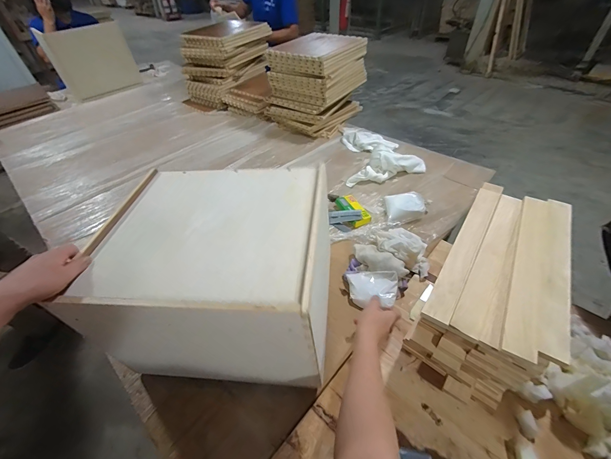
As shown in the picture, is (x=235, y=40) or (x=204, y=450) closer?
(x=204, y=450)

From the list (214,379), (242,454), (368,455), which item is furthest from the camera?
(214,379)

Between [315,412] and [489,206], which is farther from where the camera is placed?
[489,206]

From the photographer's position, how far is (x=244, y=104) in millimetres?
1393

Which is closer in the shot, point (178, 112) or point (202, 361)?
point (202, 361)

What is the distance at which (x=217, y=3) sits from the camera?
1.794 metres

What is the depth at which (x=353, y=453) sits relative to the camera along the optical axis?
336 millimetres

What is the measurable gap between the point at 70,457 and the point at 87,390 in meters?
0.242

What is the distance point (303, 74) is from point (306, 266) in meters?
0.954

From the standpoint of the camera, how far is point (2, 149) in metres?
1.270

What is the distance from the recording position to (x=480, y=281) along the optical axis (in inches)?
18.67

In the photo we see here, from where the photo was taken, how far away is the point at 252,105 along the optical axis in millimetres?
1364

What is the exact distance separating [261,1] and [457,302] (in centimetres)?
208.8

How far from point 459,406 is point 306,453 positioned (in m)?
0.286

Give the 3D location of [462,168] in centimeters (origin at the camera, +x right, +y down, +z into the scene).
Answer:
(56.6, -22.1, 102.4)

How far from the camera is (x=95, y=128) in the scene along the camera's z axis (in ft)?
4.705

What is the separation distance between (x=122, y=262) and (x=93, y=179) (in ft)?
2.824

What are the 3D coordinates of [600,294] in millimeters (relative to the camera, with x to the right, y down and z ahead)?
(1477, 326, 1423)

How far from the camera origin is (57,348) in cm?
137.0

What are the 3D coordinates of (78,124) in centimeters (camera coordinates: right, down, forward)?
(-117.7, -54.5, 147.2)

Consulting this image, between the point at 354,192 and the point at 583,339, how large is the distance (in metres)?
0.658

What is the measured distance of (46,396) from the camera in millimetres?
1291

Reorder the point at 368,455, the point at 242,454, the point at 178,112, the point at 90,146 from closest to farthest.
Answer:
the point at 368,455
the point at 242,454
the point at 90,146
the point at 178,112
